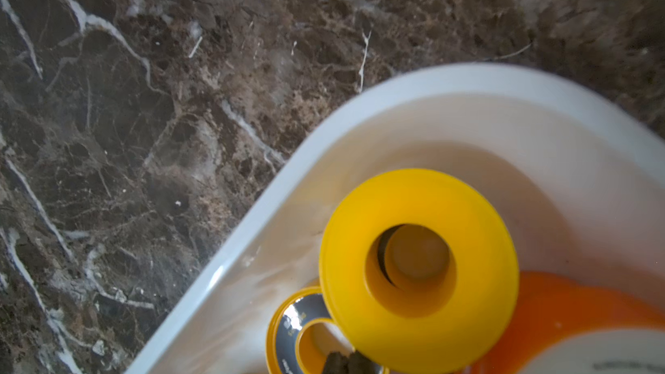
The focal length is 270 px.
the yellow spool at pixel (423, 326) width estimate = 5.6 centimetres
the yellow spool at pixel (423, 326) camera range = 8.1 centimetres
